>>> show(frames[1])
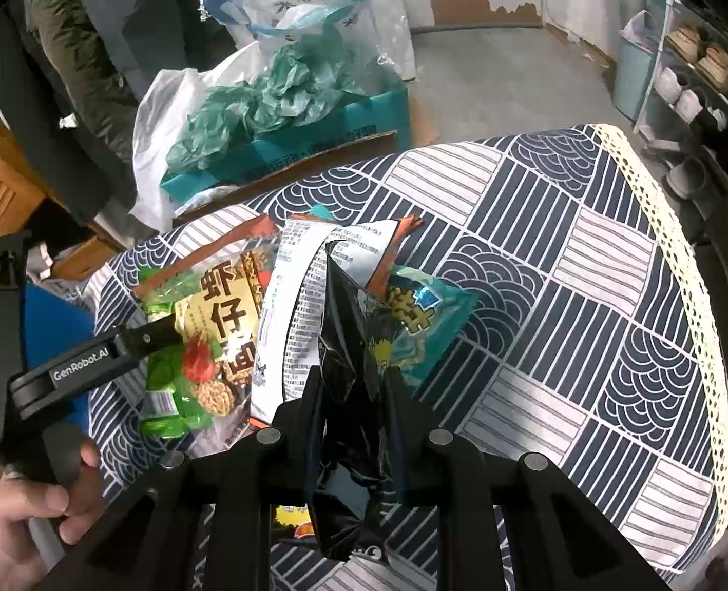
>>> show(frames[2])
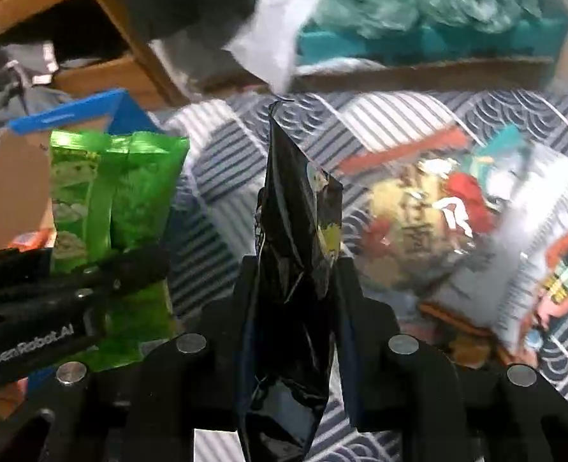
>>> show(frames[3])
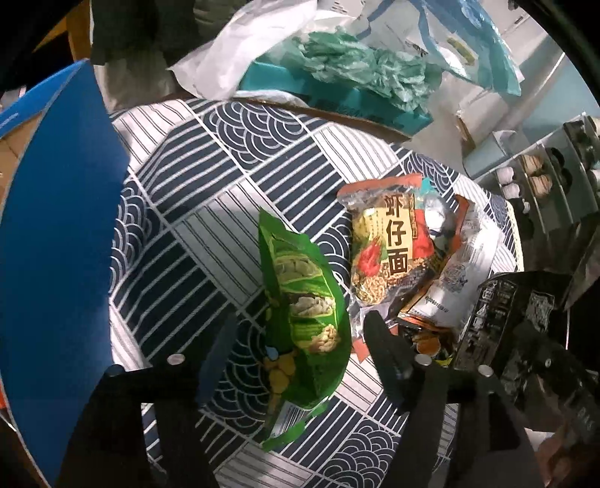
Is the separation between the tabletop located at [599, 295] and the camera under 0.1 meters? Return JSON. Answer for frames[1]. {"value": false}
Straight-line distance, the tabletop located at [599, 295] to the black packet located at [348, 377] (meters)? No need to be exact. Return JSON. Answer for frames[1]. {"value_m": 0.19}
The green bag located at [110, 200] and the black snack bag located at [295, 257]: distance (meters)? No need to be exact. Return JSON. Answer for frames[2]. {"value_m": 0.11}
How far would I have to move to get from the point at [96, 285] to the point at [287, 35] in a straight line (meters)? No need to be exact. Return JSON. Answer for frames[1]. {"value_m": 0.38}
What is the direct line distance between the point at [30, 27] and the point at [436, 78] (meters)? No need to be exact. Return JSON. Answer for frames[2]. {"value_m": 1.10}
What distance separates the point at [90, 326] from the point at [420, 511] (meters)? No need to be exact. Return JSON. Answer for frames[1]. {"value_m": 0.40}
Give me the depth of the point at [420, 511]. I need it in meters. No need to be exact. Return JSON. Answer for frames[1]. {"value_m": 0.16}
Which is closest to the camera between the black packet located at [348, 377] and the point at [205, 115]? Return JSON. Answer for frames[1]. {"value": "black packet located at [348, 377]"}
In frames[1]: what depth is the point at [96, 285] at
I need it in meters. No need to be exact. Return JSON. {"value_m": 0.30}
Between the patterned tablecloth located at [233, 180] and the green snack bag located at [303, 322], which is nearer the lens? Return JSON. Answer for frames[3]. {"value": "green snack bag"}
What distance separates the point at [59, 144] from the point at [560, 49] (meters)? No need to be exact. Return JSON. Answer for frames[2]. {"value_m": 0.53}
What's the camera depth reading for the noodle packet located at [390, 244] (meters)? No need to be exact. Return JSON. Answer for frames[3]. {"value_m": 0.18}
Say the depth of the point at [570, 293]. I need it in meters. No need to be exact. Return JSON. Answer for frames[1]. {"value_m": 0.19}
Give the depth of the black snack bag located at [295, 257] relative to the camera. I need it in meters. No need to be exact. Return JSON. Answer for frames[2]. {"value_m": 0.11}
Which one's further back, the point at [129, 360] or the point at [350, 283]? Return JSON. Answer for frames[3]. {"value": "point at [350, 283]"}
